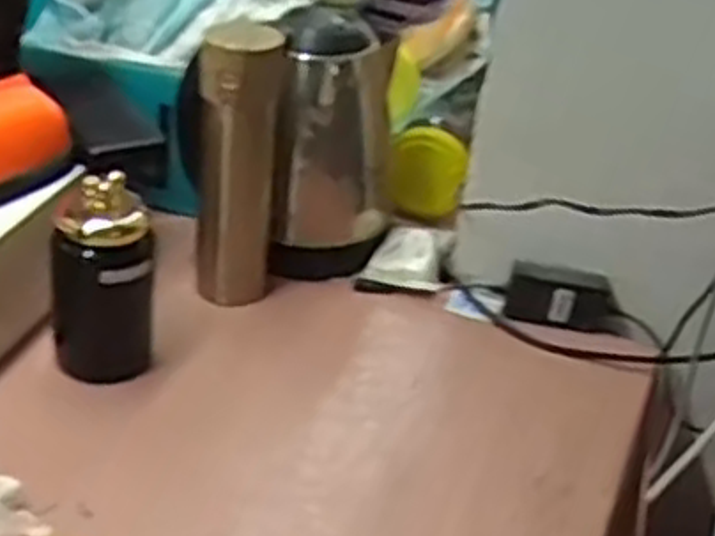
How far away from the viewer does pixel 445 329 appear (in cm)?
95.0

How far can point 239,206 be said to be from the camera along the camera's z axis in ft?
2.97

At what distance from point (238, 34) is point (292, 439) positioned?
0.32 meters

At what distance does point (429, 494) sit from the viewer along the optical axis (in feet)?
2.55

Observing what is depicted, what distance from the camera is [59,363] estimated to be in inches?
33.23

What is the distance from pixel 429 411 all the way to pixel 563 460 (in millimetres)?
106

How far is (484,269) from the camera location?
3.260 ft

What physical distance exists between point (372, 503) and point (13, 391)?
0.28 metres

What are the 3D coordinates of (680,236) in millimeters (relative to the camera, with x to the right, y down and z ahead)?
(257, -25, 885)

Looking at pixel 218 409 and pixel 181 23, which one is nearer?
pixel 218 409

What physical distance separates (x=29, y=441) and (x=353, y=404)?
24.3 cm

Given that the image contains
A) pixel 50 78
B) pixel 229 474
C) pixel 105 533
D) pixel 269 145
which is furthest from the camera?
pixel 50 78

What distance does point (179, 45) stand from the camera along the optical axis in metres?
1.01

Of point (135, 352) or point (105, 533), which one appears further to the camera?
point (135, 352)

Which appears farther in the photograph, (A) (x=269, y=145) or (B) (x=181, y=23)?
(B) (x=181, y=23)

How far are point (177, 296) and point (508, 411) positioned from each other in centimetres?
30.1

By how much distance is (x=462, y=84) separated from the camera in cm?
115.8

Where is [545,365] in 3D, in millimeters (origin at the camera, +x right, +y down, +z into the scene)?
(159, 82, 932)

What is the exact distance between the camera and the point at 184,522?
28.70 inches

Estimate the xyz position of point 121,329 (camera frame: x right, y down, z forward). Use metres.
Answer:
(-0.178, 0.047, 0.817)

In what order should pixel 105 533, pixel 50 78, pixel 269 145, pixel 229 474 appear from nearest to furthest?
pixel 105 533
pixel 229 474
pixel 269 145
pixel 50 78

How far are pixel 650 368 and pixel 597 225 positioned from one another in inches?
5.26

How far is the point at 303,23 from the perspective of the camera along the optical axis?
3.001ft
